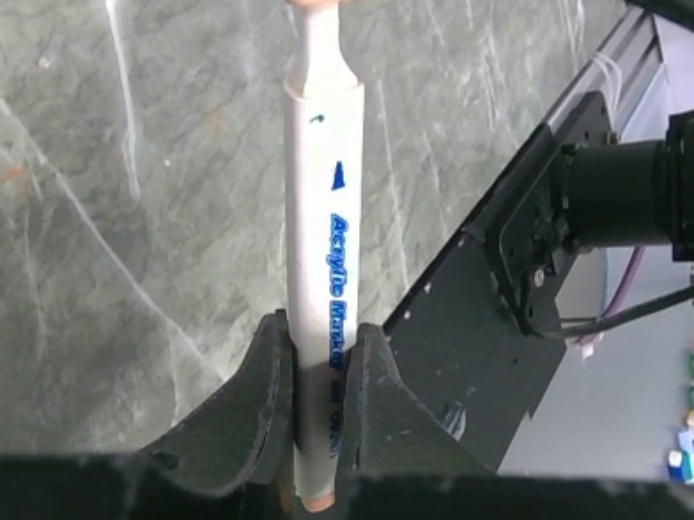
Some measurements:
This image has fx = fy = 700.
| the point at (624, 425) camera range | 525 mm |
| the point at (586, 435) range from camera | 464 mm |
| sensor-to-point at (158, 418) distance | 207 mm |
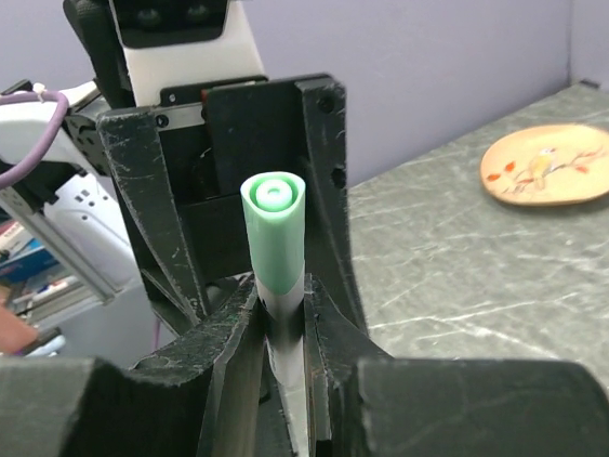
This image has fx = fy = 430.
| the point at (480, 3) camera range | 728 mm |
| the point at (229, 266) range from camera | 219 mm |
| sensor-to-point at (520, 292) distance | 540 mm |
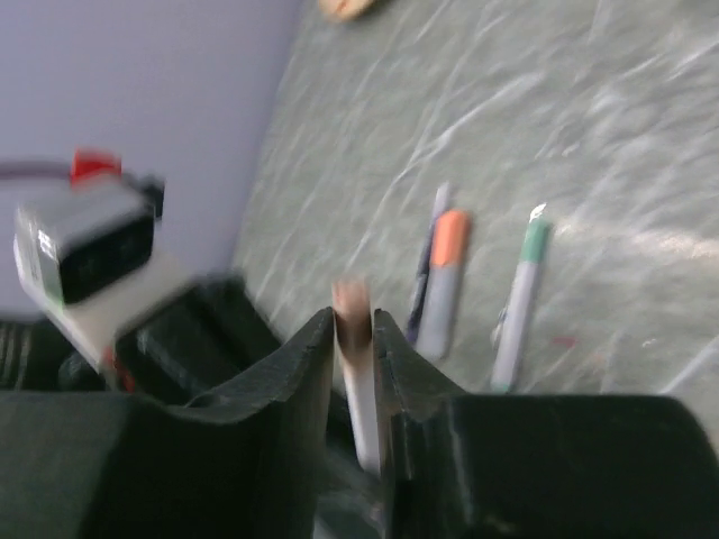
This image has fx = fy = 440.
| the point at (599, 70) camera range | 296 mm |
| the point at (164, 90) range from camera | 630 mm |
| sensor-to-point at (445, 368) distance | 351 mm |
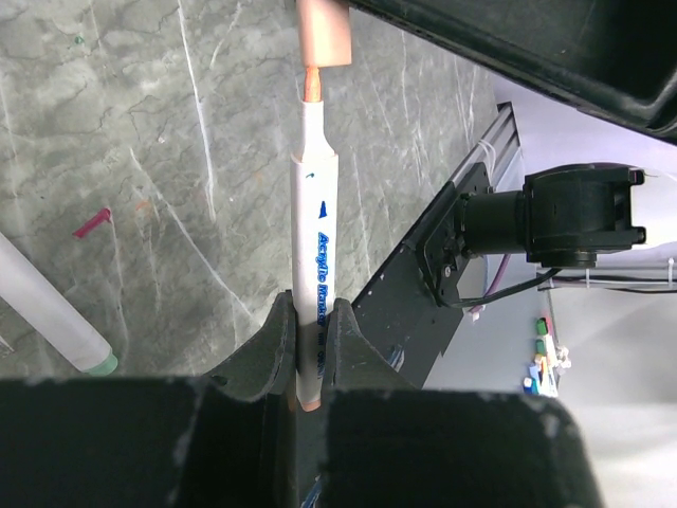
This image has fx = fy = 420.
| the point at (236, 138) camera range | 217 mm |
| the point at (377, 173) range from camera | 324 mm |
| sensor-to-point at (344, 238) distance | 288 mm |
